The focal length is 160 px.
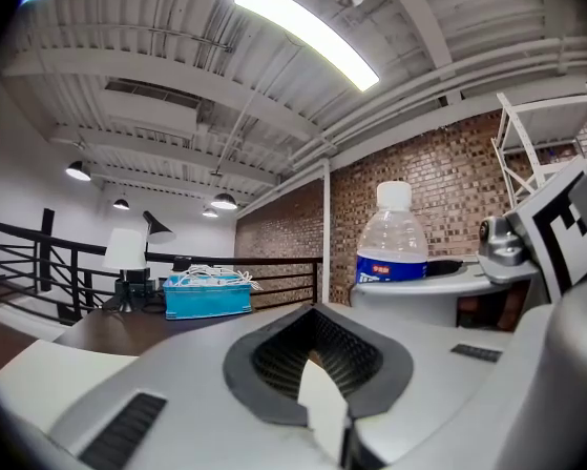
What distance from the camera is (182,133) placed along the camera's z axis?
1793 millimetres

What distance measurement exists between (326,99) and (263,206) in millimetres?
3023

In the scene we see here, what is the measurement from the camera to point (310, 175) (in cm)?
270.0

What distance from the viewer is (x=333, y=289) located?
2.096m

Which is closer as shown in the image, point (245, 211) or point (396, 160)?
point (396, 160)

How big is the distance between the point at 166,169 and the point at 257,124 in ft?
9.139

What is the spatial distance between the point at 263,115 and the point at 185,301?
1.962 m

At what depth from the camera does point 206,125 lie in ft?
5.530

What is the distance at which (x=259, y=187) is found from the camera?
436.1 centimetres

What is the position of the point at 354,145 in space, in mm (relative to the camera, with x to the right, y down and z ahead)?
(863, -1279, 1975)

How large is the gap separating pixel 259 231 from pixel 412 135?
369.6 cm

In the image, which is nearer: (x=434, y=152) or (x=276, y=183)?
(x=434, y=152)

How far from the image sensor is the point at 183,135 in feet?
5.961

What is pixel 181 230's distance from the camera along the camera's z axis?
13.861 feet

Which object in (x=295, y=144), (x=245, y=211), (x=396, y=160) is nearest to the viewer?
(x=396, y=160)

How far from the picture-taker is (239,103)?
140.6 centimetres

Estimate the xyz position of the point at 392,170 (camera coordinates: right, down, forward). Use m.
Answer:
(1.133, -0.736, 1.549)

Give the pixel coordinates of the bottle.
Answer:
(390,244)
